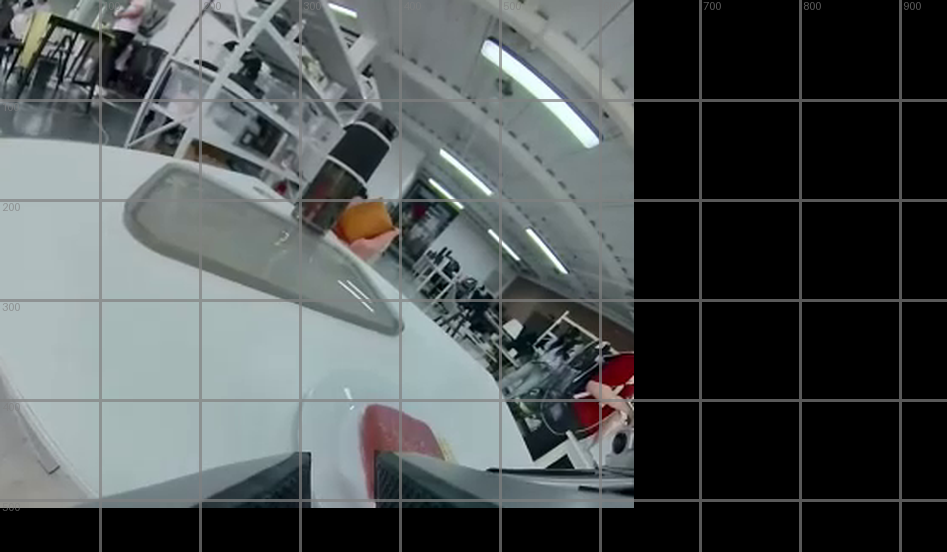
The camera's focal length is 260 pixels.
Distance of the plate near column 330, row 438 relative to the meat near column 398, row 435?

I get 4.2 centimeters.

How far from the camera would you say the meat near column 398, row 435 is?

Its depth is about 12.1 centimeters.

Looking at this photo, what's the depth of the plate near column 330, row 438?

12.6 centimeters.

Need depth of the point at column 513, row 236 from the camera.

It's roughly 427.6 centimeters from the lens.

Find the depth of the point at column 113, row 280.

The point at column 113, row 280 sits about 14.2 centimeters away.

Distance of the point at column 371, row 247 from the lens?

The point at column 371, row 247 sits about 236.0 centimeters away.

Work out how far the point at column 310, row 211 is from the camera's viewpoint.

I'd estimate 51.0 centimeters.

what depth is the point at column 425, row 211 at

It's 477.6 centimeters away.

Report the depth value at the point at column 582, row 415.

Looks like 66.9 centimeters.

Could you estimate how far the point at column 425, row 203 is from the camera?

Roughly 478.9 centimeters from the viewpoint.

